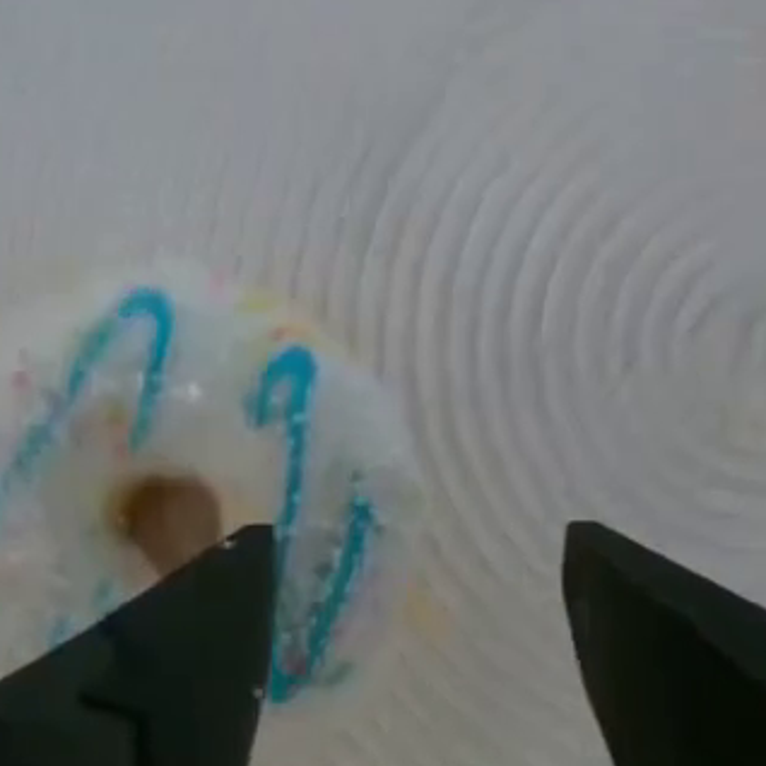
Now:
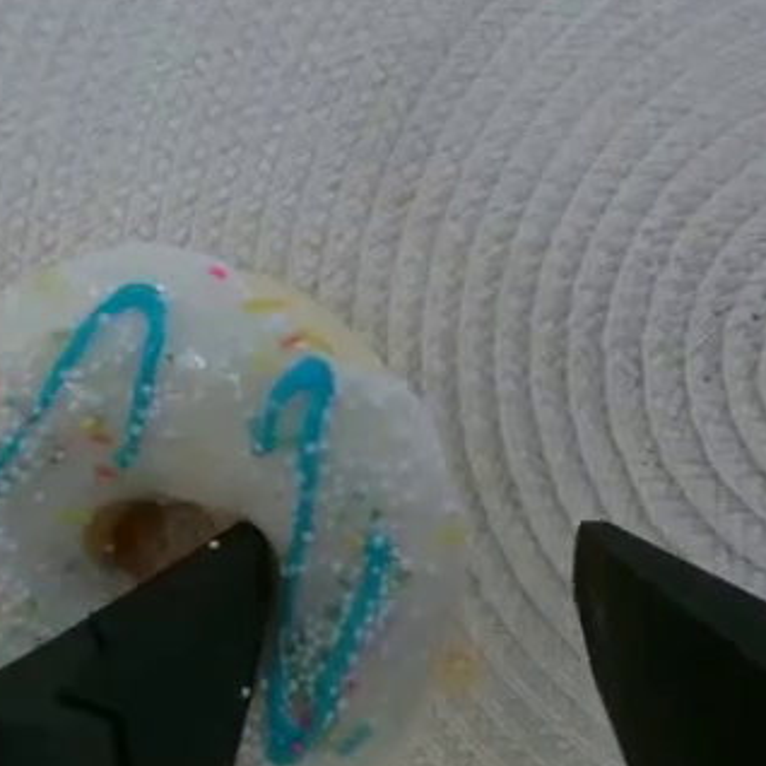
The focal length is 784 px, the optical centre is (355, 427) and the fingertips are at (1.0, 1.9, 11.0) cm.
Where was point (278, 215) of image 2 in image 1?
[263, 230]
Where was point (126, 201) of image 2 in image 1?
[132, 213]
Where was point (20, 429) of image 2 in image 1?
[50, 414]
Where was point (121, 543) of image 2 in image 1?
[135, 513]
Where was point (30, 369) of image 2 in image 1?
[57, 361]
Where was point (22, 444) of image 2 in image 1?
[53, 427]
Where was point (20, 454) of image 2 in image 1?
[51, 435]
